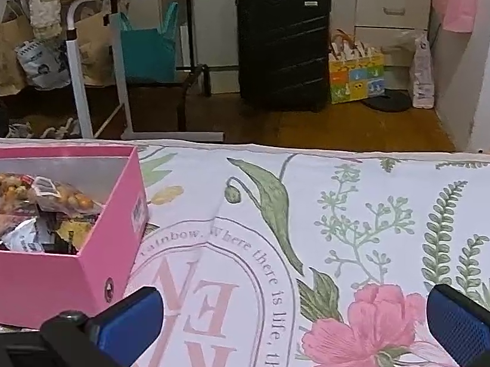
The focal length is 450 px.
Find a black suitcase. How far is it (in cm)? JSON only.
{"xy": [285, 13], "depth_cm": 157.9}
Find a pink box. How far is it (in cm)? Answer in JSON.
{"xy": [26, 288], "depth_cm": 35.6}
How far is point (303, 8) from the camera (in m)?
1.571
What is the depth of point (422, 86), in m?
1.869
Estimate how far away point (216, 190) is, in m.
0.615
